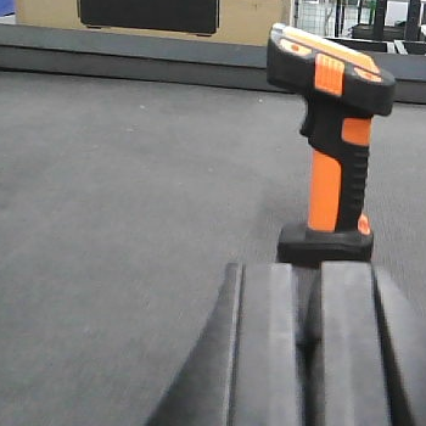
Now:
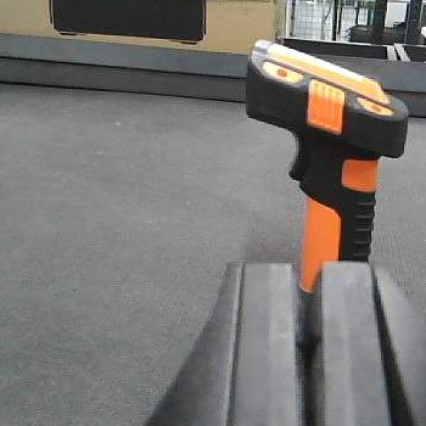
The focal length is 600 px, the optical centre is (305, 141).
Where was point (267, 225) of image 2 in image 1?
[278, 187]
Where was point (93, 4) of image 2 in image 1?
[116, 0]
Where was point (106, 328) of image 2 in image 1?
[151, 257]
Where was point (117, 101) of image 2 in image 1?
[139, 88]
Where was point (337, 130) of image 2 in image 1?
[338, 93]
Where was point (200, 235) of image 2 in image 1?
[221, 193]
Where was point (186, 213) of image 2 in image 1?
[209, 177]
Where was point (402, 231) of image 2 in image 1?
[394, 193]
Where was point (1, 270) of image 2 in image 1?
[60, 217]
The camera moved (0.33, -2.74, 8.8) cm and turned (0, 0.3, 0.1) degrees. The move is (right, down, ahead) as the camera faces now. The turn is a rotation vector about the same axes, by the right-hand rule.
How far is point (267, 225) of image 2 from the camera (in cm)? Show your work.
In image 1: (278, 187)
Lens distortion: small
Without the rotation = (278, 187) rotated by (0, -0.3, -0.1) degrees = (275, 187)
Disparity in y = 187 - 225 = -38 px
Pixels from centre = 187 - 141 = 46 px
Depth = (focal length * move down - pixels from centre * move ahead) / disparity = (600 * (-2.74) - 46 * 8.8) / (-38) = (-1644 - 404.8) / (-38) = -2048.8 / (-38) = 53.9 cm
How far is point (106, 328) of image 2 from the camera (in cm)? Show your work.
In image 1: (151, 257)
Lens distortion: small
Without the rotation = (151, 257) rotated by (0, -0.3, -0.1) degrees = (148, 257)
Disparity in y = 257 - 328 = -71 px
Pixels from centre = 257 - 141 = 116 px
Depth = (focal length * move down - pixels from centre * move ahead) / disparity = (600 * (-2.74) - 116 * 8.8) / (-71) = (-1644 - 1020.8) / (-71) = -2664.8 / (-71) = 37.5 cm
